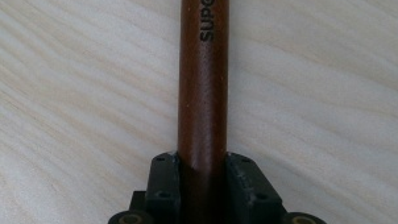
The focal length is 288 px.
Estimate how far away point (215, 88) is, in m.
0.084
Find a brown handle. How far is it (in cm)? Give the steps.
Position in the image: (203, 114)
Edge pixels: (178, 119), (225, 120)
Size in pixels = √((225 - 178)² + (120 - 119)²) = 47 px
Physical size ≈ 1.4 cm
Distance = focal length × physical size / size in pixels = 288 × 1.4 / 47 = 8.6 cm
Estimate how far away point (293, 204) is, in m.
0.108
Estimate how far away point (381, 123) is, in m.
0.108
